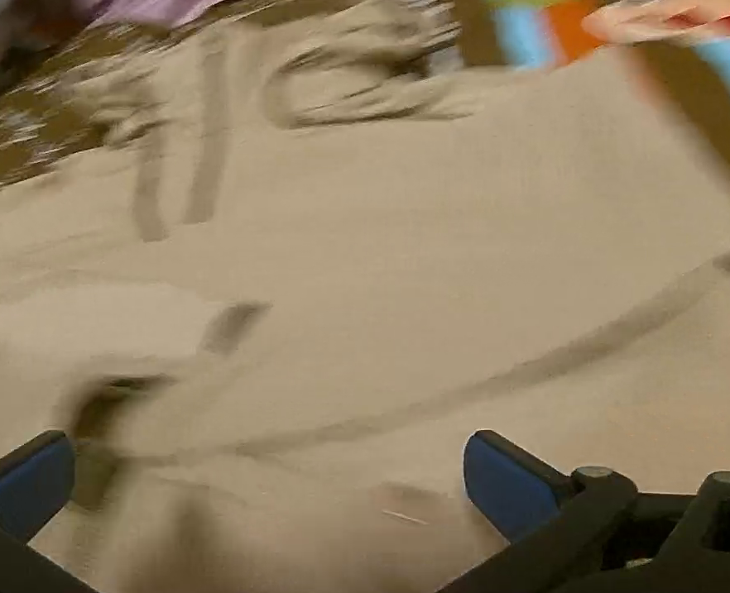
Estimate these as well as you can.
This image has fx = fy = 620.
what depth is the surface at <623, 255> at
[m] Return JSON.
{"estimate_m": 0.240}

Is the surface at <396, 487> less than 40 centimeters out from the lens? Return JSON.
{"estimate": true}

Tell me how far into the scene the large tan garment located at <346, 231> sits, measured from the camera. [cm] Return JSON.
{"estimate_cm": 31.2}

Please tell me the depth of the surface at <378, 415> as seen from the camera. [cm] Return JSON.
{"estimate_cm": 21.9}

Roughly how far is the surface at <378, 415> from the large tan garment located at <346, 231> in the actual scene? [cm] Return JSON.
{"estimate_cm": 12.0}

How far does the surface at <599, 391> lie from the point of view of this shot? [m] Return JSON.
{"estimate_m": 0.198}

